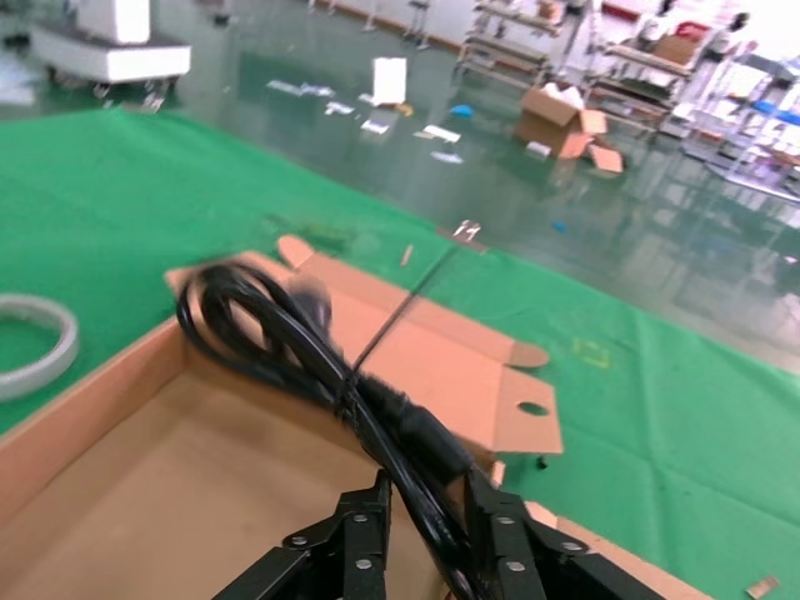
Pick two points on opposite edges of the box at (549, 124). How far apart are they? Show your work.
Physical size ≈ 60.6 cm
Edge pixels: (522, 114), (591, 139)
Apparent size = √((591 − 522)² + (139 − 114)²) = 73 px
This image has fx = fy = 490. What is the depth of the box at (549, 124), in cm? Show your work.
Distance from the camera = focal length × physical size / apparent size = 490 × 60.6 / 73 = 406.8 cm
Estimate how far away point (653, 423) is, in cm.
46.9
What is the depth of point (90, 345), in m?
0.367
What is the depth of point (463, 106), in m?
4.885
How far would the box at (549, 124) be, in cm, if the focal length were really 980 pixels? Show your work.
Distance from the camera = focal length × physical size / apparent size = 980 × 60.6 / 73 = 813.5 cm
